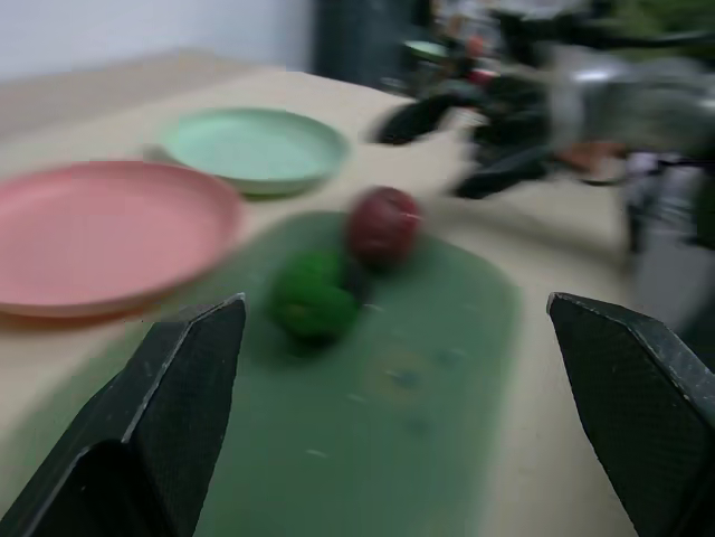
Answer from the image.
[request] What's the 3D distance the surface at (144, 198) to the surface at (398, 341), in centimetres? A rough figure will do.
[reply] Estimated: 25 centimetres.
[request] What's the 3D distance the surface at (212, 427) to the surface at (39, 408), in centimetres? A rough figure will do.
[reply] Estimated: 19 centimetres.
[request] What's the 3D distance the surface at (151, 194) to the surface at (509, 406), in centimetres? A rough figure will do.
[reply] Estimated: 32 centimetres.
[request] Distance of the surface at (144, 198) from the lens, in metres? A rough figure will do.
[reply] It's about 0.37 metres away.
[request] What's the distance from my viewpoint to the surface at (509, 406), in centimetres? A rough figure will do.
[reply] About 25 centimetres.
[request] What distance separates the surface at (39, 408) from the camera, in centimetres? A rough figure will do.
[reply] Roughly 21 centimetres.
